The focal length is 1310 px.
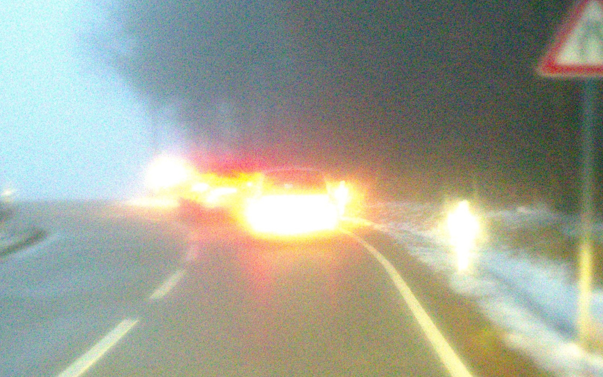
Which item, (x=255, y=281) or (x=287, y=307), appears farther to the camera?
(x=255, y=281)

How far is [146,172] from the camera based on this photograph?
177ft

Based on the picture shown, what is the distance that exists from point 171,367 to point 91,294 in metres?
5.86

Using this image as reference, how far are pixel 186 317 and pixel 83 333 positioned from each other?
1766 mm

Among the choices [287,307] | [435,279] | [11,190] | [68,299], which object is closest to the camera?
[287,307]

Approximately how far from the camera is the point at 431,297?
1410 centimetres

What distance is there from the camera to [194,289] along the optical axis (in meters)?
16.0

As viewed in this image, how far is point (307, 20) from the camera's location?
4398cm

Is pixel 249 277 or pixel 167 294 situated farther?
pixel 249 277

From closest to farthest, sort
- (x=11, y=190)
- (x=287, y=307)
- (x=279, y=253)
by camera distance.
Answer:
1. (x=287, y=307)
2. (x=279, y=253)
3. (x=11, y=190)

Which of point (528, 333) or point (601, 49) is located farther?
point (528, 333)

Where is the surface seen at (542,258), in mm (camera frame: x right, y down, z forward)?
(3969, 1146, 21602)

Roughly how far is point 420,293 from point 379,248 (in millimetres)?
7300

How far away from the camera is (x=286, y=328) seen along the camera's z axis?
39.5ft

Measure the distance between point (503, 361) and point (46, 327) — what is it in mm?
4614

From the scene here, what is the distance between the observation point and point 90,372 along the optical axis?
9518 mm

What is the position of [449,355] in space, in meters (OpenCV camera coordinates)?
(1.17, 1.32, 10.38)

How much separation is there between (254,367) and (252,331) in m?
2.11

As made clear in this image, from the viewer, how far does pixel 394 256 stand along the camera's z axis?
20.0 metres

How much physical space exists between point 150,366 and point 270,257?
482 inches

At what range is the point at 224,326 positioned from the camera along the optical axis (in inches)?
496

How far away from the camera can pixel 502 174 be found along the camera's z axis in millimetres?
37607

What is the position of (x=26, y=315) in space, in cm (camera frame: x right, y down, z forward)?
(-273, 125, 1302)
